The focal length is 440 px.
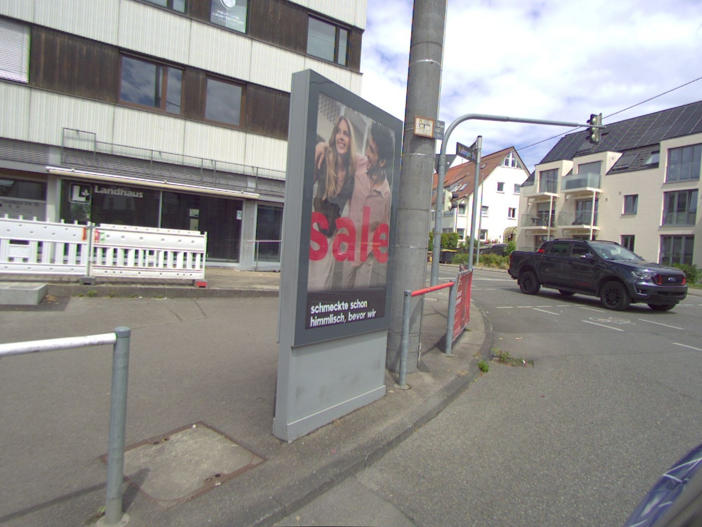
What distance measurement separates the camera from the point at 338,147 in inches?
133

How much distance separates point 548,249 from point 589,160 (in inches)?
1003

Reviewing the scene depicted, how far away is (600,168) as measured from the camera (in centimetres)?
3440

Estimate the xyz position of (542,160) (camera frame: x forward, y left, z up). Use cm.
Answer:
(3916, -1676, 874)

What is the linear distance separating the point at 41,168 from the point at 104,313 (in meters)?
7.19

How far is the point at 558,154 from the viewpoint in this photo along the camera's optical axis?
40859 mm

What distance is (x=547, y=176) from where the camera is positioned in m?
36.9

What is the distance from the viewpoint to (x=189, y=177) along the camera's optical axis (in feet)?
44.4

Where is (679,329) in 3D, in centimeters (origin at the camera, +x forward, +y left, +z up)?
(905, -651, -126)

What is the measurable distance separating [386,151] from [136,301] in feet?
18.9

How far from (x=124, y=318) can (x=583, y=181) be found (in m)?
35.2

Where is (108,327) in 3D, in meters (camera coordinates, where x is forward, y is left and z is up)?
(5.78, 3.31, -0.85)

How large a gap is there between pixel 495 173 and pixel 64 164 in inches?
1959

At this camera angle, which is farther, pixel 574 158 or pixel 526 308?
pixel 574 158

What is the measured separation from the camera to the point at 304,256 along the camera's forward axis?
3.15m

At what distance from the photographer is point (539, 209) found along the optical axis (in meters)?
39.5

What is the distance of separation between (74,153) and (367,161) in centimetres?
1150

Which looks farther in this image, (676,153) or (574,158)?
(574,158)

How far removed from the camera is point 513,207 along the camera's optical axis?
180ft

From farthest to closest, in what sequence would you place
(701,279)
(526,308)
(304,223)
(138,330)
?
(701,279) > (526,308) > (138,330) > (304,223)

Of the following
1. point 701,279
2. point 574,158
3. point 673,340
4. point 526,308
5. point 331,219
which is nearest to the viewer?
point 331,219

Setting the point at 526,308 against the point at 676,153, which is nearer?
the point at 526,308

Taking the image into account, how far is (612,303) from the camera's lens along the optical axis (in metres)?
11.9
